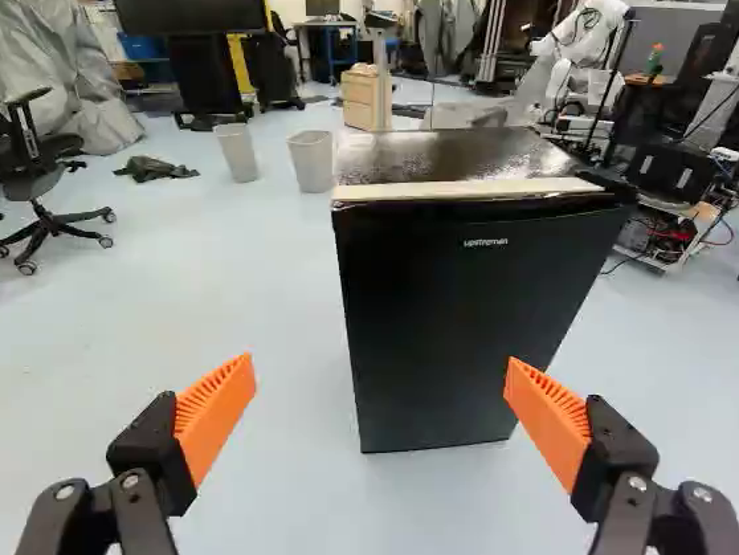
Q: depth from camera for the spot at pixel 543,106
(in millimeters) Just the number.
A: 2263
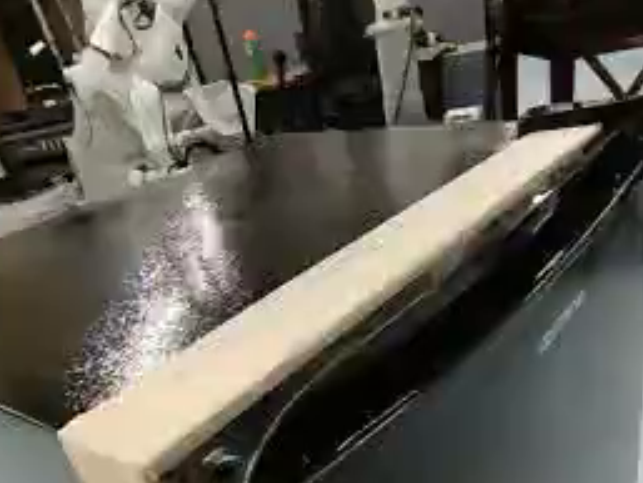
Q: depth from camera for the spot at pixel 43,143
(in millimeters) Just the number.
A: 5920
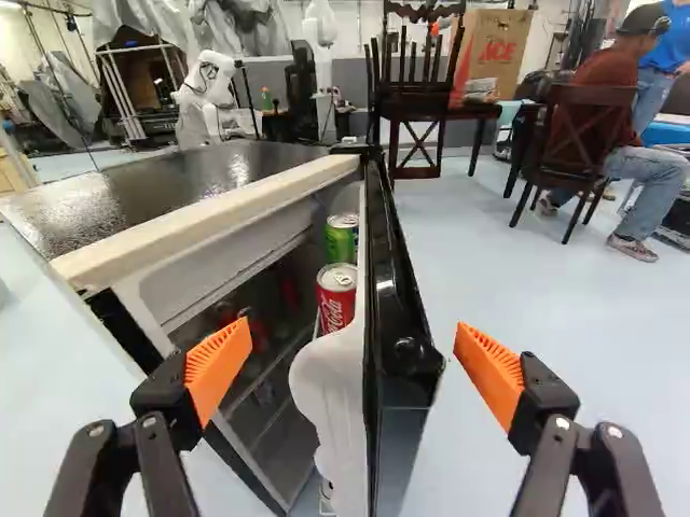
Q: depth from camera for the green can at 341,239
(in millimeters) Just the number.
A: 403
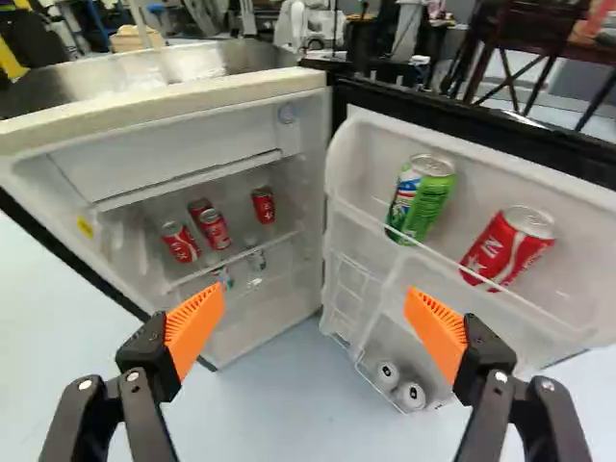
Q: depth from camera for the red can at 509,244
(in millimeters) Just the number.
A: 236
